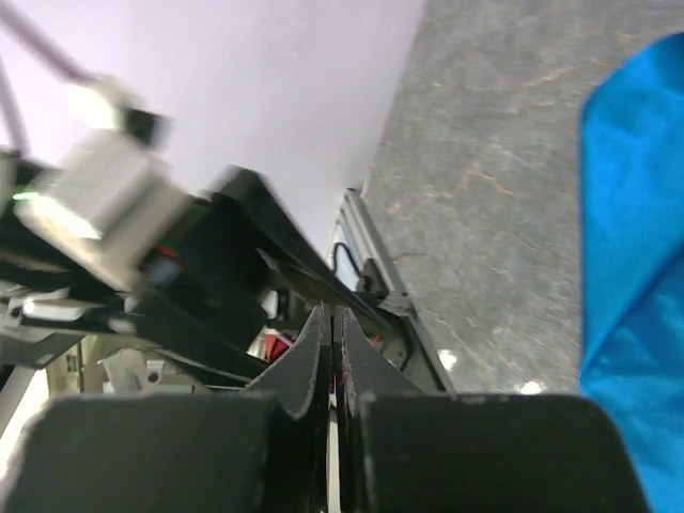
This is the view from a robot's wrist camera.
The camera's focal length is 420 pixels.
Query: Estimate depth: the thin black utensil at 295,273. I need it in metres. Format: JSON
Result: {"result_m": 0.246}
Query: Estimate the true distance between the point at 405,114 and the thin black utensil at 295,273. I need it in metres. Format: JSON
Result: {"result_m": 0.431}
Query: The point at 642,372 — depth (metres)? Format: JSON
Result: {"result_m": 0.220}
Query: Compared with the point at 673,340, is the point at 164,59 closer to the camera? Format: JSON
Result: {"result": false}
